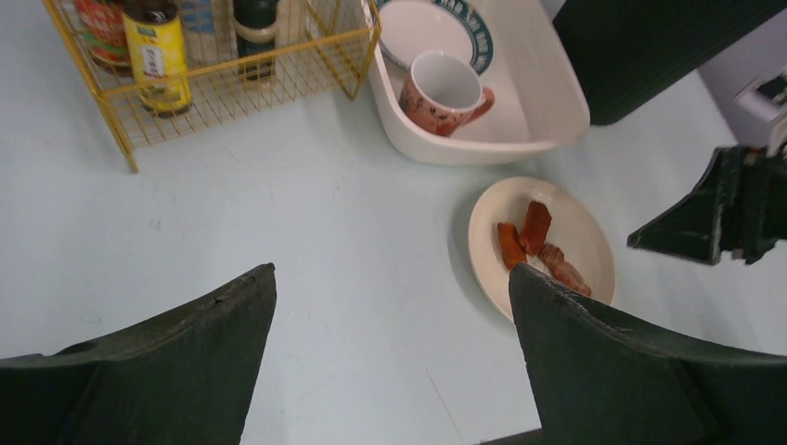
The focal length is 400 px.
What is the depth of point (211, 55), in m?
0.404
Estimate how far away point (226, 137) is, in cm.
42.8
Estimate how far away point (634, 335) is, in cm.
8.1
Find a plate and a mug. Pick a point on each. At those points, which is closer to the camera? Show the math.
Plate: at (574, 234), depth ≈ 51.9 cm
Mug: at (446, 78), depth ≈ 44.0 cm
Depths: 44.0 < 51.9
Closer: mug
